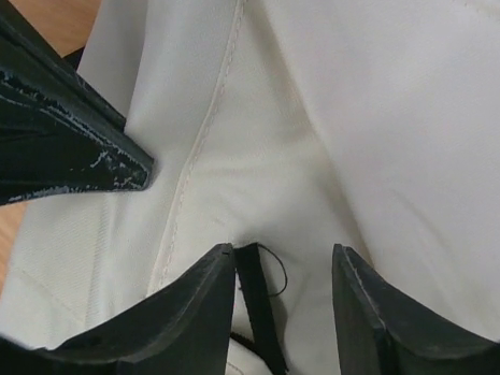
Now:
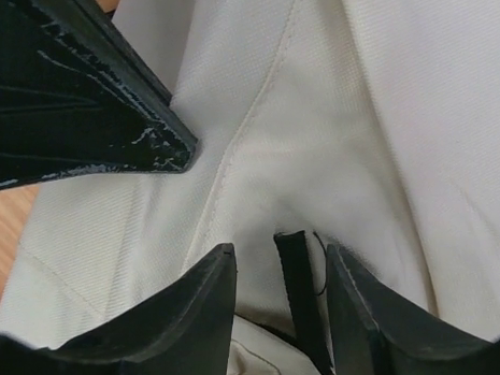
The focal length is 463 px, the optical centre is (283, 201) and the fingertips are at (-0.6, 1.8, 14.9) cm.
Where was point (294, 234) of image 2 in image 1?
[248, 245]
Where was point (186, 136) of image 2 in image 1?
[142, 158]
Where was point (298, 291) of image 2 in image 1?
[254, 299]
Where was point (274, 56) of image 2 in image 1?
[216, 82]
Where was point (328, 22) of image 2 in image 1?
[264, 49]
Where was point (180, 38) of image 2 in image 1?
[134, 69]
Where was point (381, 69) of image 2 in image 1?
[317, 89]
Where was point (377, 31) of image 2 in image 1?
[311, 54]
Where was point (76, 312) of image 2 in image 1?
[63, 320]
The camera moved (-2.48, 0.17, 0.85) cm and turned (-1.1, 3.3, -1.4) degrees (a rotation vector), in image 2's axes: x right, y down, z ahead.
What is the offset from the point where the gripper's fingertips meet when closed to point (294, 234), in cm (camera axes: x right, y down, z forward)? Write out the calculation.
Same point in image 1: (248, 245)
Lens distortion: small
Without the rotation = (248, 245) rotated by (1.1, -3.3, 1.4) degrees = (220, 235)
Parallax in x = 220 - 294 = -74 px
Pixels from centre = 220 - 283 = -63 px
Depth = (focal length * move right - pixels from centre * move ahead) / parallax = (463 * (-2.48) - (-63) * 0.85) / (-74) = (-1148.24 - (-53.55)) / (-74) = -1094.69 / (-74) = 14.8 cm
Right of the camera = (x - centre x) * depth / focal length = (294 - 283) * 14.8 / 463 = 0.4 cm
Down from the camera = (y - centre y) * depth / focal length = (234 - 201) * 14.8 / 463 = 1.1 cm
Offset = (right, down, depth) - fingertips = (0.4, 1.1, 14.8) - (-0.6, 1.8, 14.9) = (1.0, -0.7, -0.1) cm
If I closed now, would that point be between the fingertips? maybe
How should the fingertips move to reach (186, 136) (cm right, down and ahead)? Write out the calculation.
Same point in image 1: (142, 158)
Lens distortion: small
Without the rotation = (142, 158) rotated by (1.1, -3.3, 1.4) degrees = (113, 144)
Parallax in x = 113 - 186 = -73 px
Pixels from centre = 113 - 283 = -170 px
Depth = (focal length * move right - pixels from centre * move ahead) / parallax = (463 * (-2.48) - (-170) * 0.85) / (-73) = (-1148.24 - (-144.5)) / (-73) = -1003.74 / (-73) = 13.7 cm
Right of the camera = (x - centre x) * depth / focal length = (186 - 283) * 13.7 / 463 = -2.9 cm
Down from the camera = (y - centre y) * depth / focal length = (136 - 201) * 13.7 / 463 = -1.9 cm
Offset = (right, down, depth) - fingertips = (-2.9, -1.9, 13.7) - (-0.6, 1.8, 14.9) = (-2.3, -3.7, -1.2) cm
If I closed now, would that point be between the fingertips? no
